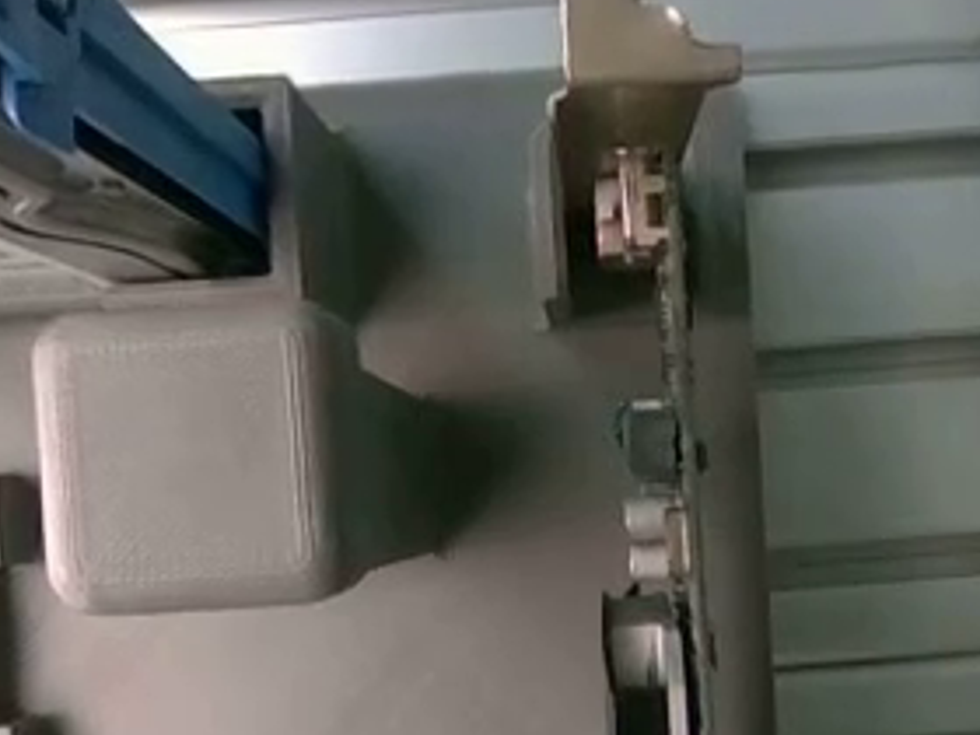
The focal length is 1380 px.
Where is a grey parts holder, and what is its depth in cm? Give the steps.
Pixel: (250, 390)
Edge pixels: (228, 303), (249, 607)
Apparent size = √((249 - 228)² + (607 - 303)²) = 305 px
Physical size ≈ 2.8 cm
Depth = focal length × physical size / apparent size = 1380 × 2.8 / 305 = 12.7 cm
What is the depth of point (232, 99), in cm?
22.2
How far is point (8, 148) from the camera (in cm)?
14.9
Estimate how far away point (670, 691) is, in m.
0.194
